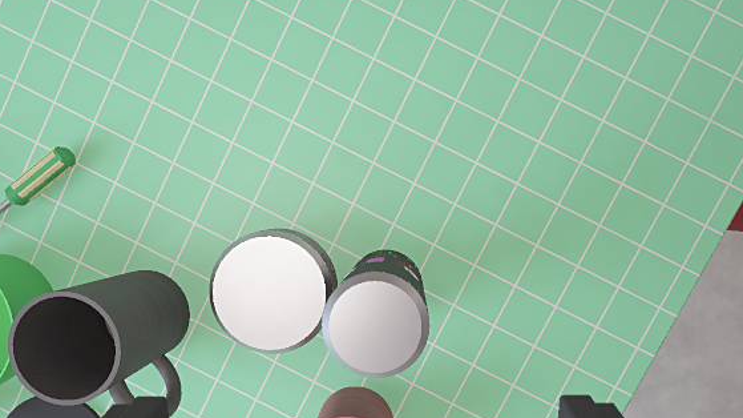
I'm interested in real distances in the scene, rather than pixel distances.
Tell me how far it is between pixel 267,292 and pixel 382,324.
128 mm

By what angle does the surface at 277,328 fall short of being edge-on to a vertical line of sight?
90 deg

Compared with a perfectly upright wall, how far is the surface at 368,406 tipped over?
0 deg

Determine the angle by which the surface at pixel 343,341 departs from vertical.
90 deg

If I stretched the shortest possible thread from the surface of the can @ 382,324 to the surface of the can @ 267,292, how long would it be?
8 mm

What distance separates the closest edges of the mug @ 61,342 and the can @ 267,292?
29 mm

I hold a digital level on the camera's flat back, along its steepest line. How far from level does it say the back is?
4 deg

